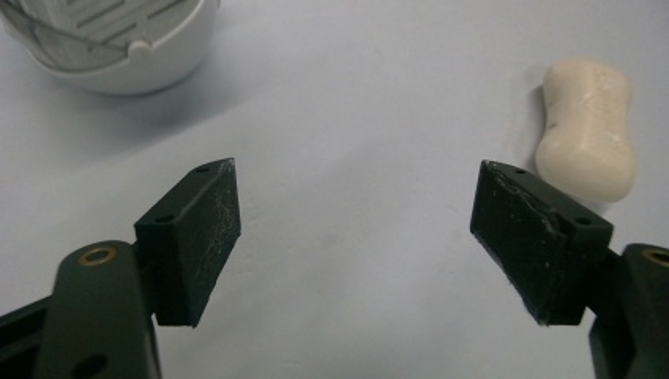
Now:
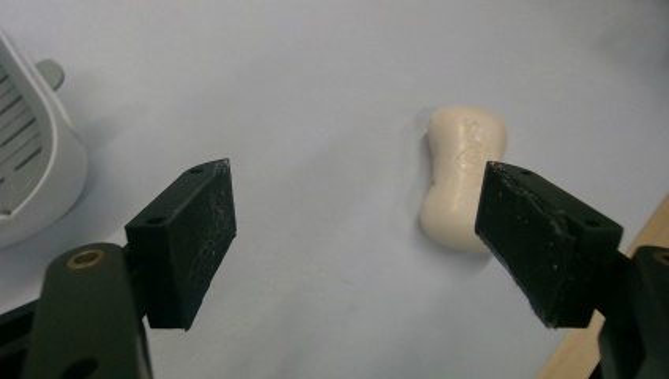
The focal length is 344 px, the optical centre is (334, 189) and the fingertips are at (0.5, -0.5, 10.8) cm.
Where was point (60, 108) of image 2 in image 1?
out of view
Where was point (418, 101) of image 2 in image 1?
[529, 58]
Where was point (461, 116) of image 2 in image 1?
[589, 65]
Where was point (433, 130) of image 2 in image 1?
[553, 79]
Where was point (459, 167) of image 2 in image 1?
[587, 111]
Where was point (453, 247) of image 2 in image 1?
[572, 189]
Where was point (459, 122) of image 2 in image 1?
[586, 71]
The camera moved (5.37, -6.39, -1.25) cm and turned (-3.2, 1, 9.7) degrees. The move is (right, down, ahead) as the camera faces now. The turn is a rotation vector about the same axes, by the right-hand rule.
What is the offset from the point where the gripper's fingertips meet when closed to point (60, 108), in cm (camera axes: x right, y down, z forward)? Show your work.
Same point in image 1: out of view, so can't triangulate
Depth ~ 15.8 cm
Right of the camera ~ -12.8 cm
Down from the camera ~ -3.8 cm
Offset = (right, down, depth) - fingertips = (-12.8, -3.8, 15.8) - (0.5, -0.5, 10.8) = (-13.3, -3.3, 5.0) cm
Between the fingers? no
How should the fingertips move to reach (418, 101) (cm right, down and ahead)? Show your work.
Same point in image 1: (529, 58)
Lens distortion: small
With the camera's turn undone = (529, 58) rotated by (3.2, -1, -9.7) degrees = (499, 6)
Parallax in y = 6 - 101 = -95 px
Pixels from centre = 6 - 189 = -183 px
Depth = (focal length * move down - pixels from centre * move ahead) / parallax = (344 * (-6.39) - (-183) * (-1.25)) / (-95) = (-2198.16 - 228.75) / (-95) = -2426.91 / (-95) = 25.5 cm
Right of the camera = (x - centre x) * depth / focal length = (418 - 334) * 25.5 / 344 = 6.2 cm
Down from the camera = (y - centre y) * depth / focal length = (101 - 189) * 25.5 / 344 = -6.5 cm
Offset = (right, down, depth) - fingertips = (6.2, -6.5, 25.5) - (0.5, -0.5, 10.8) = (5.7, -6.0, 14.7) cm
Between the fingers? no
